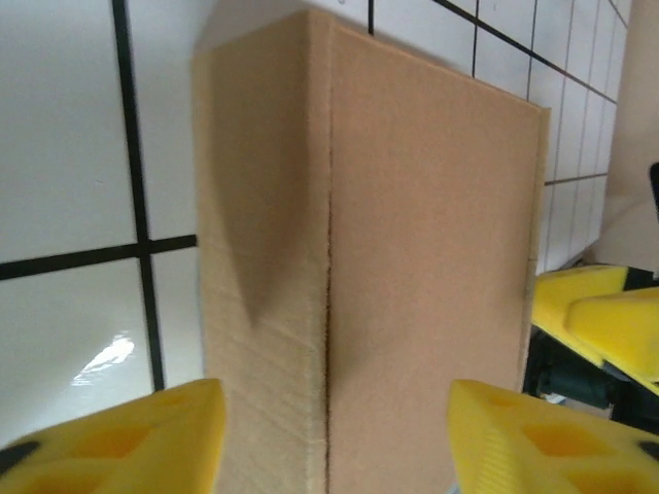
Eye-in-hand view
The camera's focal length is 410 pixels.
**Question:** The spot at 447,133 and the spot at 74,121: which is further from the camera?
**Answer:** The spot at 447,133.

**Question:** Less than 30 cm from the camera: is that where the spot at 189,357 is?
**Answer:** Yes.

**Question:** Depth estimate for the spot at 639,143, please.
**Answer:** About 59.8 cm.

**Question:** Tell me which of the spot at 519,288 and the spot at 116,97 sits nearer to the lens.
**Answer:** The spot at 116,97.

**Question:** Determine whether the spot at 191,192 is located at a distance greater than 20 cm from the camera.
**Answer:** No.

